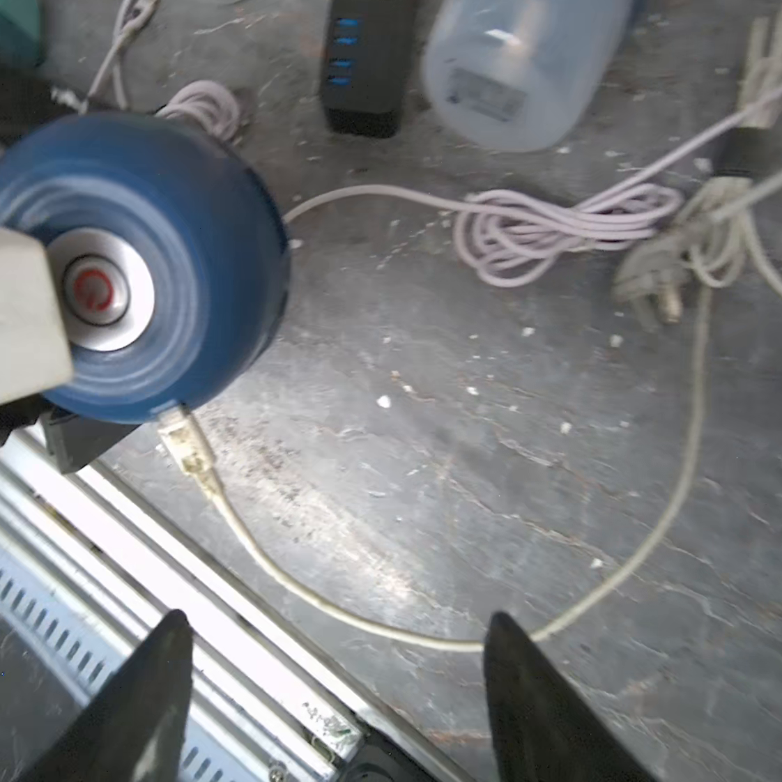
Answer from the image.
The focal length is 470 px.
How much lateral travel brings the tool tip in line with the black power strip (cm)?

1.3 cm right.

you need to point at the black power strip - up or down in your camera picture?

Up.

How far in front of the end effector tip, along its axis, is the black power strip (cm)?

25.7 cm.

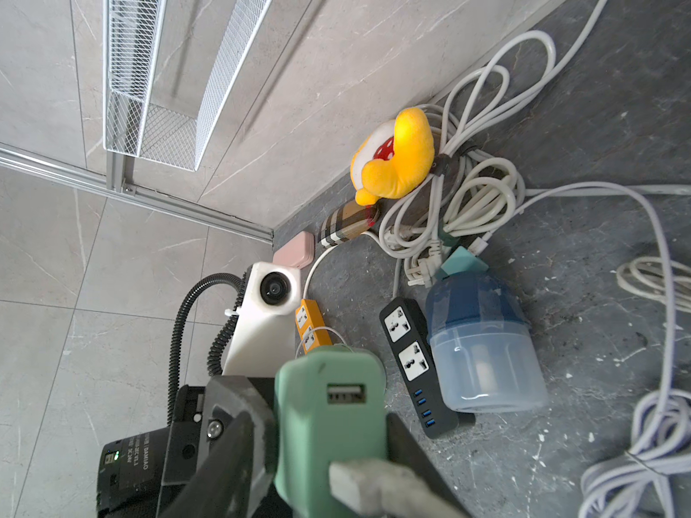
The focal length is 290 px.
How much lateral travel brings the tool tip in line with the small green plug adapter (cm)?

0.2 cm right.

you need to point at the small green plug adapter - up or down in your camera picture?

Up.

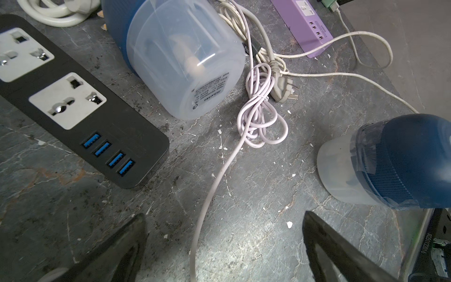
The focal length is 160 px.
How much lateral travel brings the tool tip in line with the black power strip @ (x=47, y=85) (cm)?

13.1 cm left.

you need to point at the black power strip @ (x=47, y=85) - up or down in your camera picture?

Up.

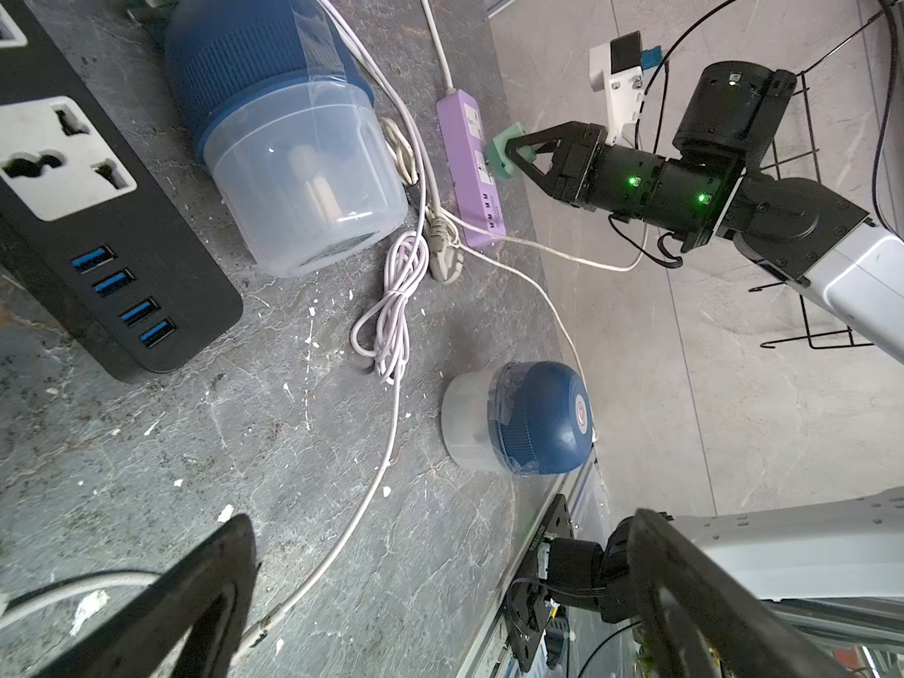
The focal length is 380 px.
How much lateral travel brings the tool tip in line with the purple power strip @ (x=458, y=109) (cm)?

1.7 cm right.

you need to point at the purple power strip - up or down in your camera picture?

Up.

